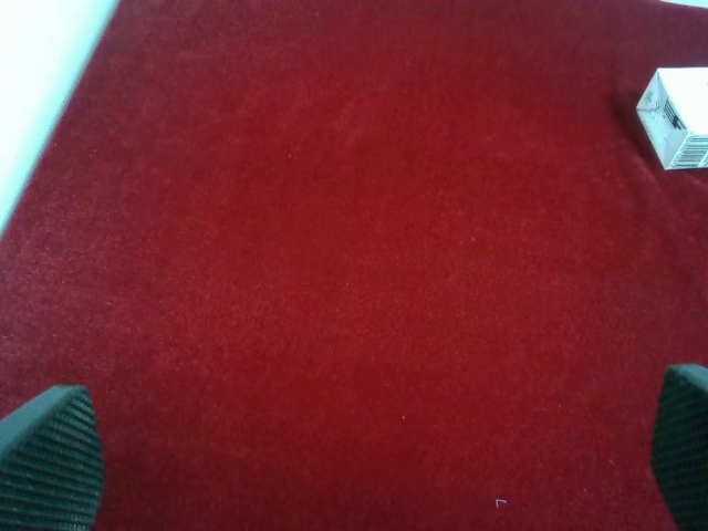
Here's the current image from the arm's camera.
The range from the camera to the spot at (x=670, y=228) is 18.0 inches.
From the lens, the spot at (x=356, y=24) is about 22.1 inches away.
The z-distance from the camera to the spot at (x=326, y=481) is 13.9 inches.
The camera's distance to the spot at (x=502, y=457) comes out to 14.3 inches.
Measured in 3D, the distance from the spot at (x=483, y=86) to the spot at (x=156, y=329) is 12.1 inches.
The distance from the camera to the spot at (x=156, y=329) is 15.7 inches.
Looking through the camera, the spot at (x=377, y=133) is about 19.5 inches away.
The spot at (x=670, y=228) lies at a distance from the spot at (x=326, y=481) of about 11.2 inches.
